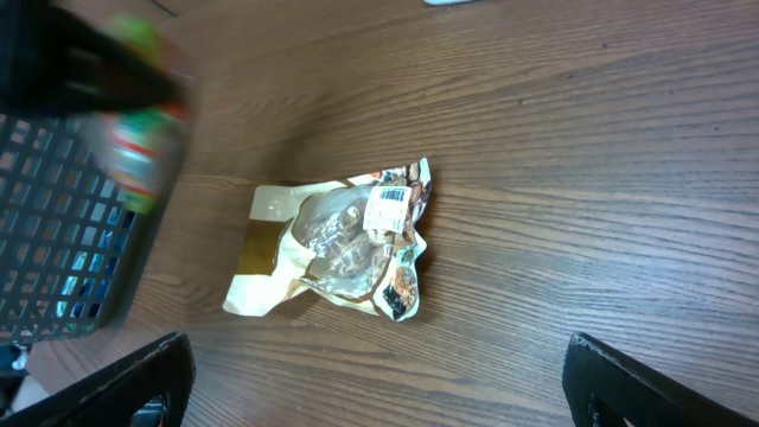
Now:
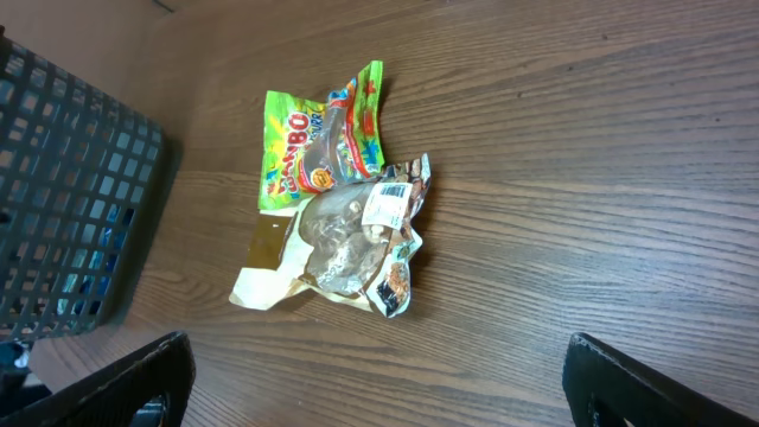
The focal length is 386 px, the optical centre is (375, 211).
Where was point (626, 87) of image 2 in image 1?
[626, 95]
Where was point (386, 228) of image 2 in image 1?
[388, 231]
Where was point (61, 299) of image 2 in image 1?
[60, 301]
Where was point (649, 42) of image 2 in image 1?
[648, 51]
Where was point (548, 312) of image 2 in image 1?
[548, 319]
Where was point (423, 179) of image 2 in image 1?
[423, 183]
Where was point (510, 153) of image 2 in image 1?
[510, 160]
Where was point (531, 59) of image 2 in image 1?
[532, 67]
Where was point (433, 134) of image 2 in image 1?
[434, 140]
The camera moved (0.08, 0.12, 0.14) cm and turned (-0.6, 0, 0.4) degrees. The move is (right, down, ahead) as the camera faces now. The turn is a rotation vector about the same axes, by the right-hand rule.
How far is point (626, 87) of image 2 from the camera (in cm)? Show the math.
In image 1: (626, 95)
Lens distortion: small
Corrected for the turn = (626, 95) rotated by (0.6, 0, -0.4) degrees = (626, 89)
Parallax in y = 89 - 87 = 2 px, too small to triangulate
Depth: about 30.2 cm
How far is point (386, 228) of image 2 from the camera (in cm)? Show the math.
In image 1: (388, 231)
Lens distortion: small
Corrected for the turn = (388, 231) rotated by (0.6, 0, -0.4) degrees = (388, 227)
Parallax in x = 388 - 386 = 2 px, too small to triangulate
Depth: about 34.7 cm
